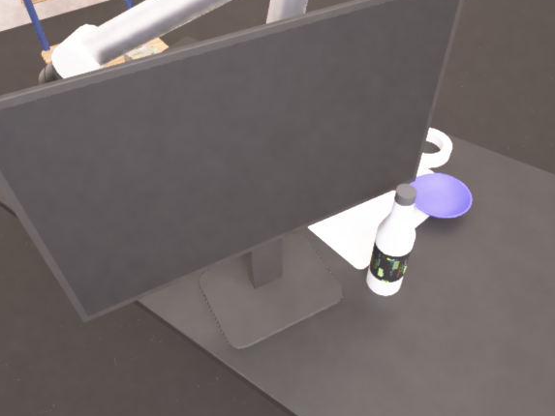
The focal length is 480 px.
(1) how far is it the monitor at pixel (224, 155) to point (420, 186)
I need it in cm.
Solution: 55.4
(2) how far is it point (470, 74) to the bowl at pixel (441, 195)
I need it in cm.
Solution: 187.5
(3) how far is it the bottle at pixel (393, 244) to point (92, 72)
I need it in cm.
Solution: 49.3
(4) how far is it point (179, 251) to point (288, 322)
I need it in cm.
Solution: 24.3
